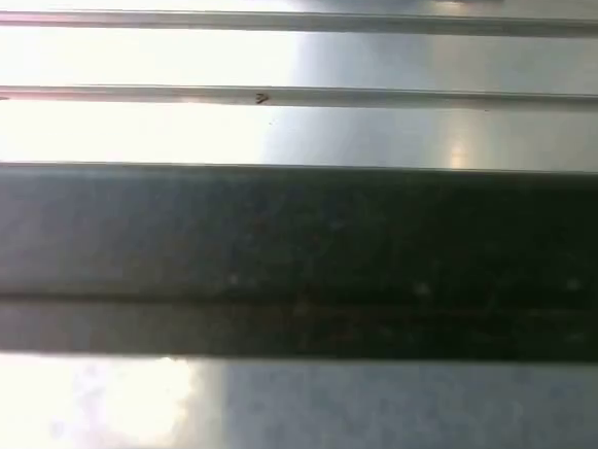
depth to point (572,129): 20.1 centimetres.
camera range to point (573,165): 19.7 centimetres.
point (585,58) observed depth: 20.5 centimetres.
